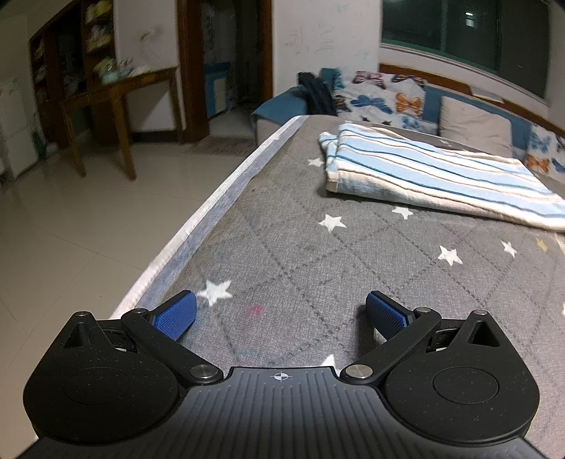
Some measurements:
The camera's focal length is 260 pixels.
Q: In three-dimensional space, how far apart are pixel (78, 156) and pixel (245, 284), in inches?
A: Approximately 105.5 in.
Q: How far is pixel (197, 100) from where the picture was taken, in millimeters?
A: 2198 mm or so.
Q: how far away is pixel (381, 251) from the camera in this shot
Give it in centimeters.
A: Around 19.6 cm.
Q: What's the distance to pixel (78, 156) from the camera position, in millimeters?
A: I'd estimate 1889 mm.
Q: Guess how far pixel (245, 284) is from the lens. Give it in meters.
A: Roughly 0.173 m.
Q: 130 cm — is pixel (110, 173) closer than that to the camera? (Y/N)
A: N
